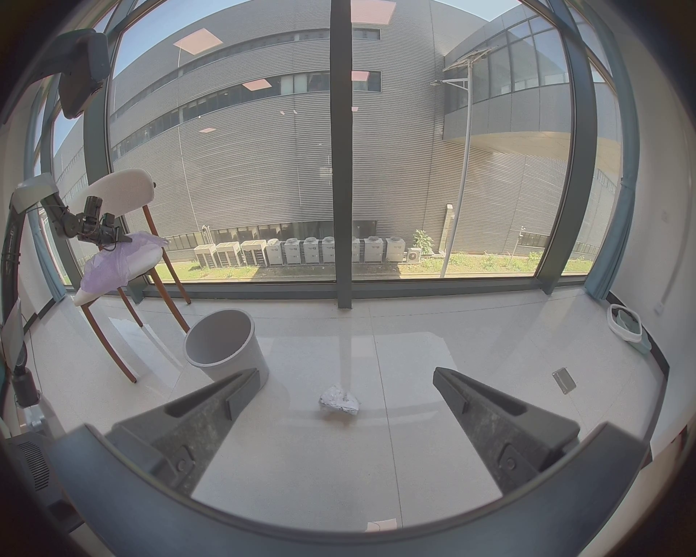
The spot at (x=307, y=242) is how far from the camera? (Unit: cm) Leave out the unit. 90.4
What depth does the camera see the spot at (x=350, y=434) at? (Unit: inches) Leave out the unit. 17.4
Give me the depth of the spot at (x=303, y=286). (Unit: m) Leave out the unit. 0.957
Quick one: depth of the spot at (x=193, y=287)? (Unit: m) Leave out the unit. 0.940
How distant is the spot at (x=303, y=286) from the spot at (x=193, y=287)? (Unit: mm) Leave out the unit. 708
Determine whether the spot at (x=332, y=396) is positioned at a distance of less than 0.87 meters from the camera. Yep.
